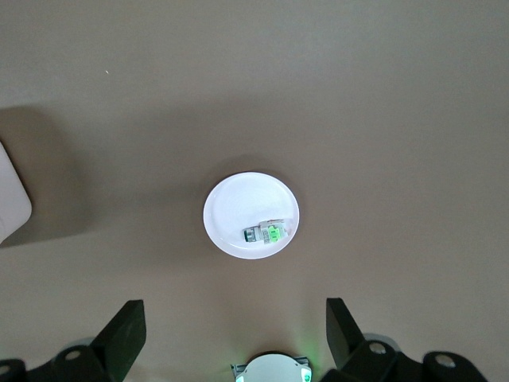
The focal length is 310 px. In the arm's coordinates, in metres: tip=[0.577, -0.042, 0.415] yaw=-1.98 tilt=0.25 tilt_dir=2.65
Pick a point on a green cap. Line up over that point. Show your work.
Green cap: at (264, 233)
Where the gripper would land: (252, 143)
Offset right in the image ≈ 0.021 m
Offset up in the image ≈ -0.172 m
Image right, in the arm's axes = (cos(yaw), sin(yaw)) = (cos(-1.98), sin(-1.98)) = (-0.398, -0.917)
Image up, in the arm's axes = (-sin(yaw), cos(yaw)) = (0.917, -0.398)
Move = offset right · image right + offset up · image up = 0.021 · (-0.398, -0.917) + (-0.172) · (0.917, -0.398) = (-0.166, 0.049) m
Target = tip + move = (0.577, -0.042) + (-0.166, 0.049) = (0.411, 0.007) m
Distance to move = √((-0.166)² + 0.049²) = 0.173 m
Lined up before moving (within 0.02 m)? 0.173 ≥ 0.02, so no
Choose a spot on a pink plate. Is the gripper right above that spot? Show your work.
Pink plate: at (230, 208)
Where the gripper would land: (252, 143)
Offset right in the image ≈ -0.044 m
Offset up in the image ≈ -0.126 m
Image right, in the arm's axes = (cos(yaw), sin(yaw)) = (cos(-1.98), sin(-1.98)) = (-0.398, -0.917)
Image up, in the arm's axes = (-sin(yaw), cos(yaw)) = (0.917, -0.398)
Move = offset right · image right + offset up · image up = -0.044 · (-0.398, -0.917) + (-0.126) · (0.917, -0.398) = (-0.098, 0.090) m
Target = tip + move = (0.577, -0.042) + (-0.098, 0.090) = (0.479, 0.048) m
Distance to move = √((-0.098)² + 0.090²) = 0.133 m
Lined up (within 0.02 m)? 0.133 ≥ 0.02, so no
